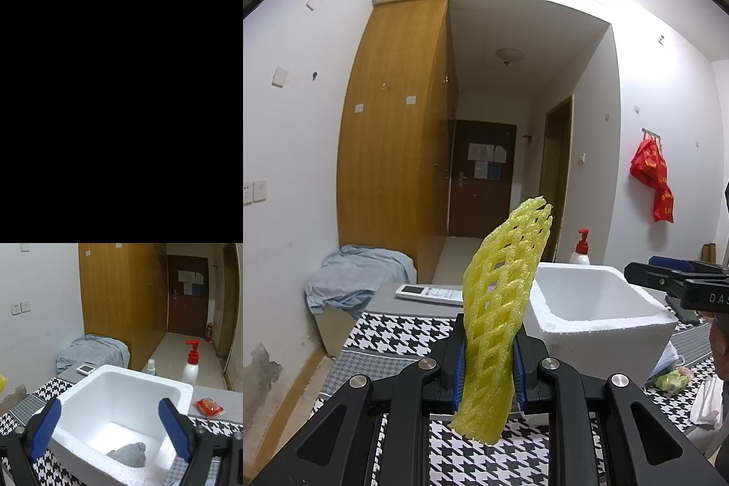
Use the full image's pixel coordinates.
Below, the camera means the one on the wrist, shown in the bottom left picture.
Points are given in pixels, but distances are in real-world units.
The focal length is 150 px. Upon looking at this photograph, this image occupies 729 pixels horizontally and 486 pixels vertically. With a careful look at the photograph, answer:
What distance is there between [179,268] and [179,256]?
1.035ft

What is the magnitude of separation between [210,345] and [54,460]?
3463 mm

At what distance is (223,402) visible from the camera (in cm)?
38.0

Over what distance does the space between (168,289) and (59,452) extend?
3.832 meters

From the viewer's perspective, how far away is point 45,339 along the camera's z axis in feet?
3.867

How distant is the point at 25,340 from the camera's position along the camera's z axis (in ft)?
3.274

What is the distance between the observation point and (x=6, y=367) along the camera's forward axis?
872mm

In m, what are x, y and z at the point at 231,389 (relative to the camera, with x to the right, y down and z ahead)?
(1.325, 0.313, 1.395)

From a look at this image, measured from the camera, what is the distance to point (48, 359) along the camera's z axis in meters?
1.258

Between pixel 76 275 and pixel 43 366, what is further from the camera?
pixel 76 275

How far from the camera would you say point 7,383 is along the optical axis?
0.890 metres

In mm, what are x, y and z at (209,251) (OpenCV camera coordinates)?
(2161, -2608, 2262)

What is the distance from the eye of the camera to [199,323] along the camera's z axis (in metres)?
3.235

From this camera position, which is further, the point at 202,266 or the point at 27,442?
the point at 202,266

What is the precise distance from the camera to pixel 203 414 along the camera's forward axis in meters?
0.350

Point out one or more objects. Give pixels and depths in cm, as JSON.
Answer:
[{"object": "grey cloth", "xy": [130, 455], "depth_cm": 22.7}, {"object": "foam box", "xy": [186, 388], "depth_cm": 21.2}]

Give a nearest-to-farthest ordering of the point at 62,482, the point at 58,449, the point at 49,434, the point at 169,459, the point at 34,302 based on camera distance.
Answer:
the point at 49,434 < the point at 169,459 < the point at 58,449 < the point at 62,482 < the point at 34,302

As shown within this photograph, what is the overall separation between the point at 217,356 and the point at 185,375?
2.692m
